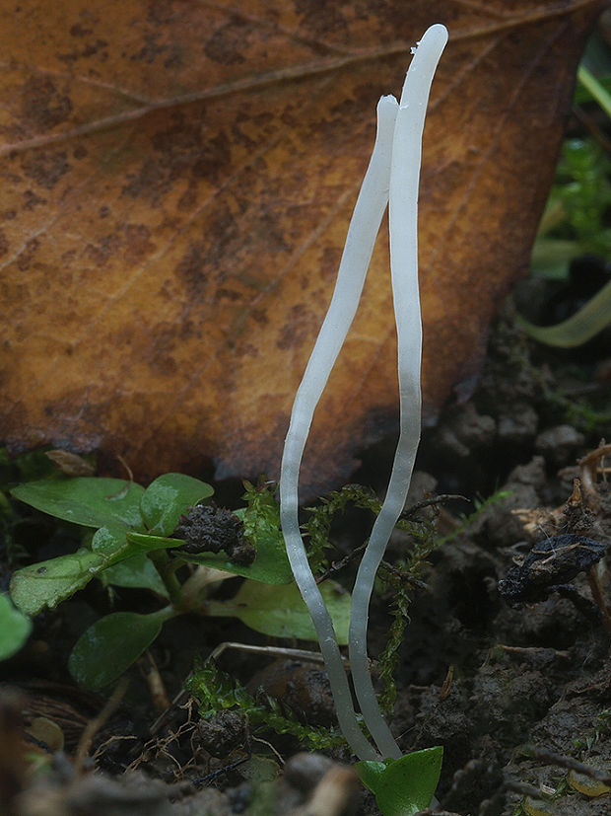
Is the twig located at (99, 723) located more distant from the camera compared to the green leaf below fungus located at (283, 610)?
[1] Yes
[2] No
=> [2] No
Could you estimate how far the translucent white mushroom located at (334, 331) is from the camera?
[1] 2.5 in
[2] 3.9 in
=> [2] 3.9 in
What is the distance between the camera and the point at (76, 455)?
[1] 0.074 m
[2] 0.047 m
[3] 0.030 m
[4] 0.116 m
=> [4] 0.116 m
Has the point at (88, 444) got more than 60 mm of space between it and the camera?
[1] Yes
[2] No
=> [1] Yes
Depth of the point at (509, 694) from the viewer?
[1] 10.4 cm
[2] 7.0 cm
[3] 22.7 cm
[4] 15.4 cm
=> [1] 10.4 cm
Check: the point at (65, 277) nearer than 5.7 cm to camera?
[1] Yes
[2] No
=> [2] No
